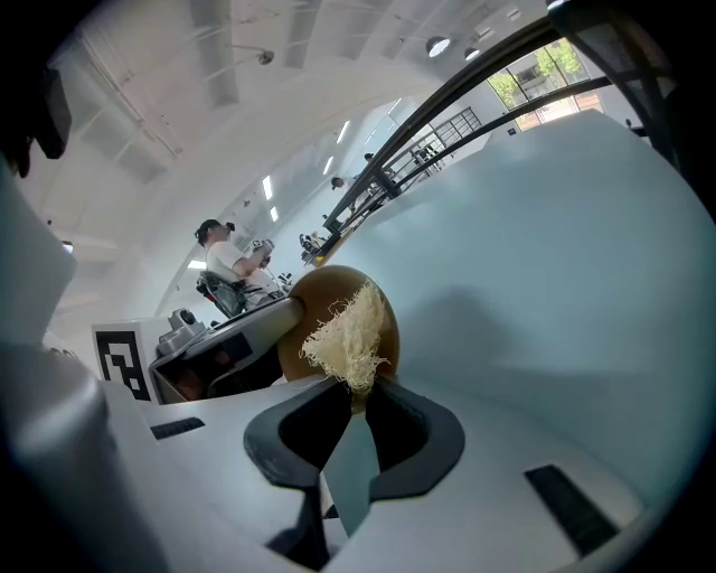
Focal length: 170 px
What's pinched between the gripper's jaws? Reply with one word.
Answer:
Scrubber
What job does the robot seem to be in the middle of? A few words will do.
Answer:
Possibly scrubbing a brown round dish
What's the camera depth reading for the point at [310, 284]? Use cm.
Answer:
16.4
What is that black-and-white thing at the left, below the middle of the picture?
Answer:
It's a square printed marker with a blocky black-and-white pattern.
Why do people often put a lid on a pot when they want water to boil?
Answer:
A lid traps heat and steam, so the water boils sooner.
